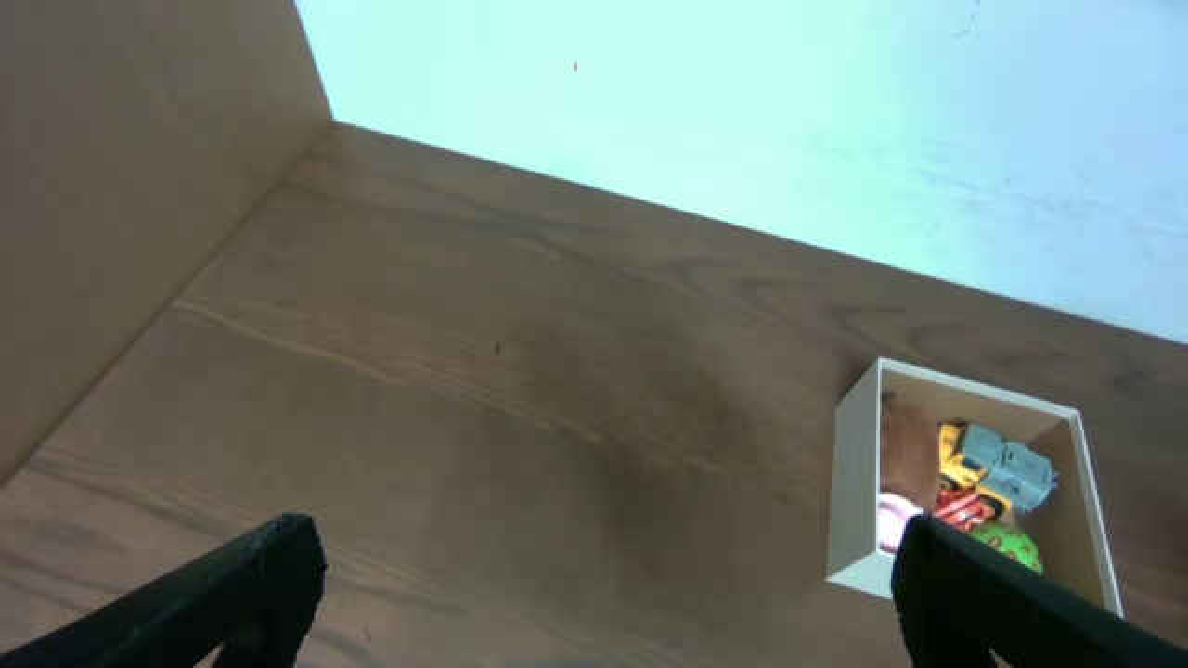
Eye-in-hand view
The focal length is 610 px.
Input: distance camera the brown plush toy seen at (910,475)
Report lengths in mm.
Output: 532
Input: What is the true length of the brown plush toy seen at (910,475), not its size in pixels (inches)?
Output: 3.5
